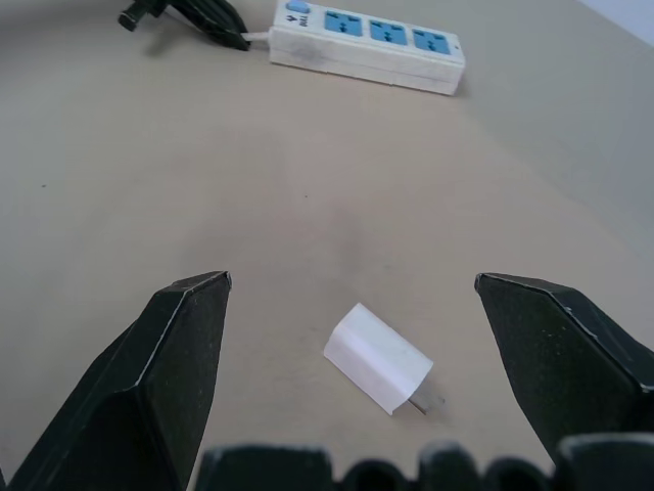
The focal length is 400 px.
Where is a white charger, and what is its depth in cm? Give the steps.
Pixel: (379, 358)
Edge pixels: (365, 393), (409, 341)
Apparent size = √((409 − 365)² + (393 − 341)²) = 68 px
True size ≈ 3.5 cm
Depth = focal length × true size / apparent size = 400 × 3.5 / 68 = 20.6 cm
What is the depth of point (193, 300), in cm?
7.7
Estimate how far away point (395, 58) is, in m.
0.354
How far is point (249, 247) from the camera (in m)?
0.245
